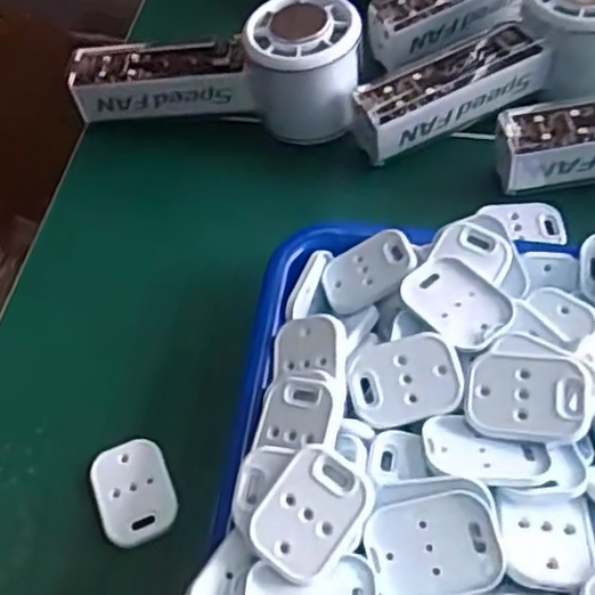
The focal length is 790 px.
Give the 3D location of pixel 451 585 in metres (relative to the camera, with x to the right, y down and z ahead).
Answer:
(0.046, 0.087, 0.250)

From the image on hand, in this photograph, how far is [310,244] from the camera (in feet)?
1.115

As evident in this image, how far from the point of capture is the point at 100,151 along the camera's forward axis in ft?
1.403

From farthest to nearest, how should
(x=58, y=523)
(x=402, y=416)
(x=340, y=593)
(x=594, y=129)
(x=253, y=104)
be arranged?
1. (x=253, y=104)
2. (x=594, y=129)
3. (x=58, y=523)
4. (x=402, y=416)
5. (x=340, y=593)

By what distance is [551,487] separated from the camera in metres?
0.263

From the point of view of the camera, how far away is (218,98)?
1.338ft

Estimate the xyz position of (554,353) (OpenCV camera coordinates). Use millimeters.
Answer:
(88, 19, 280)

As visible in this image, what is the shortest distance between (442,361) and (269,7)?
0.694 feet

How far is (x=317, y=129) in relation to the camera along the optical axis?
407 mm

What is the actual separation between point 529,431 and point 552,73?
0.211 meters

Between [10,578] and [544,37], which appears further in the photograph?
[544,37]

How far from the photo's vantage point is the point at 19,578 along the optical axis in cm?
30.4

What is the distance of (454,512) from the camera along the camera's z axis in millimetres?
254

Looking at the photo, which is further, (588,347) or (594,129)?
(594,129)

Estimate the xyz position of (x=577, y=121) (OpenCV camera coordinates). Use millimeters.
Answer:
(128, -81, 369)

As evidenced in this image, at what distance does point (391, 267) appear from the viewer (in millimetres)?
322

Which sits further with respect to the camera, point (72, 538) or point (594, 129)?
point (594, 129)

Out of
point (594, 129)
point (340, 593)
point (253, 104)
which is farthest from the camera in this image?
point (253, 104)

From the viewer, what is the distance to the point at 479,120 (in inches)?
15.97

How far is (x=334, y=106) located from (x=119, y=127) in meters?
0.121

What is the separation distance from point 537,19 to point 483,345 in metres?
0.188

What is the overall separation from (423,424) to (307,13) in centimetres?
21.7

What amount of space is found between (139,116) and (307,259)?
0.488 feet
